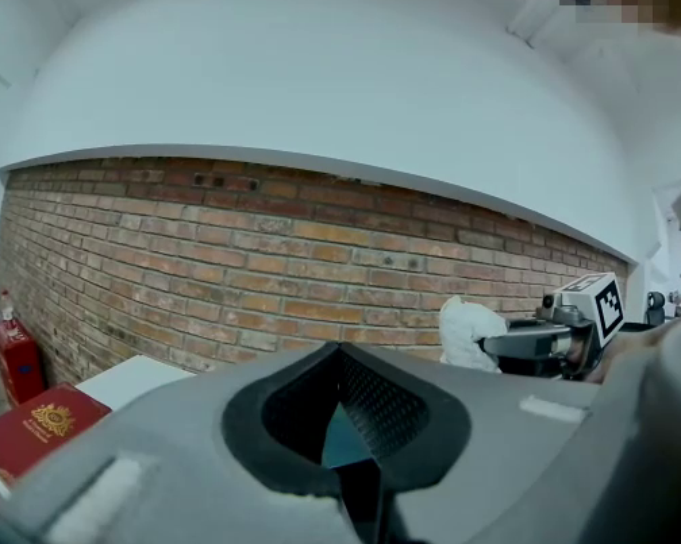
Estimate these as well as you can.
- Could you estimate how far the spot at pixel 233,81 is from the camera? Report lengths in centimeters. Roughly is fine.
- 40 cm
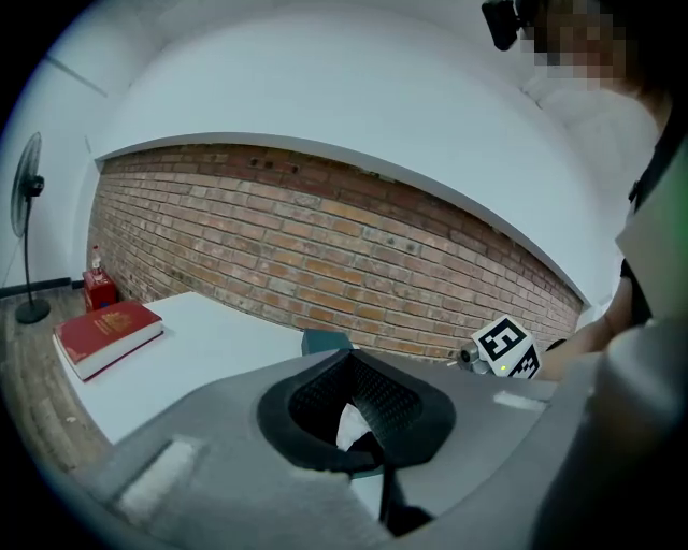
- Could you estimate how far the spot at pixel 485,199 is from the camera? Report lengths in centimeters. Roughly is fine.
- 47 cm
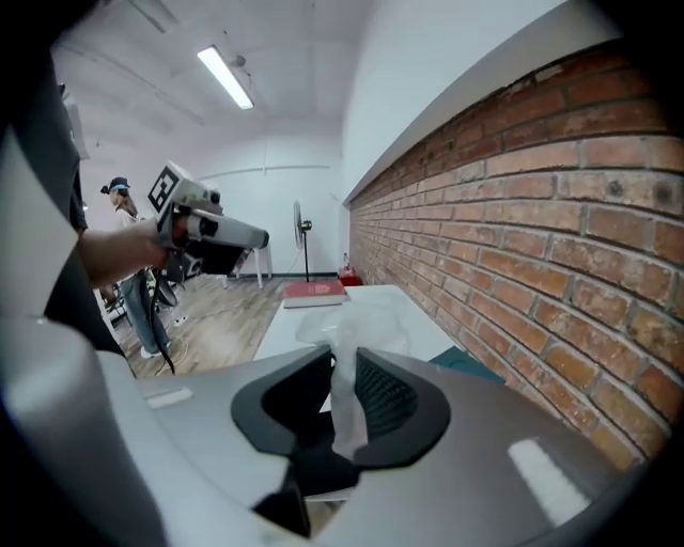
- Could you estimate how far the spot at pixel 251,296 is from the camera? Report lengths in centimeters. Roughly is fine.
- 234 cm
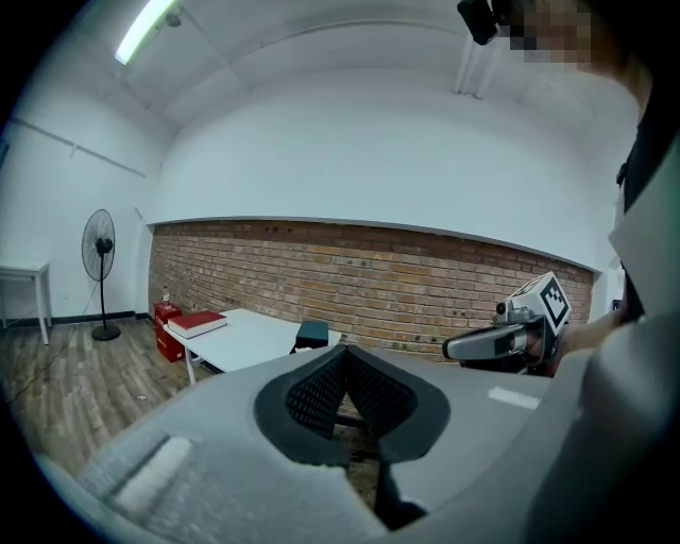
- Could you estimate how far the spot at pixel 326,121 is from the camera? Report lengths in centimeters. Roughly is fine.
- 90 cm
